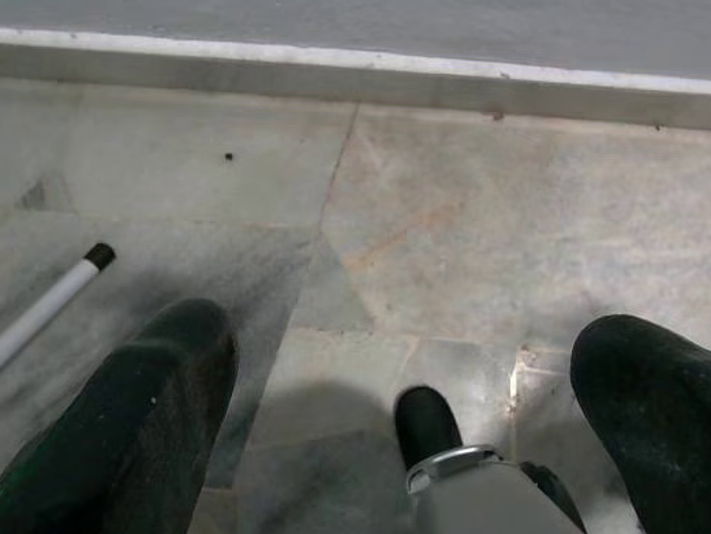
depth from camera for the spot at x=310, y=118
(Unit: metres) Round it. Answer in a sentence. Answer: The spot at x=310, y=118 sits about 0.74 m away.
Is the camera more than 0.29 m away from the spot at x=552, y=202? Answer: yes
Which is closer to the camera if you compare the spot at x=130, y=362 and the spot at x=500, y=439? Tell me briefly. Answer: Closer: the spot at x=130, y=362
What is the depth value of the spot at x=53, y=30 (metres)? Round it. Tell me briefly. Answer: Looks like 0.68 m.
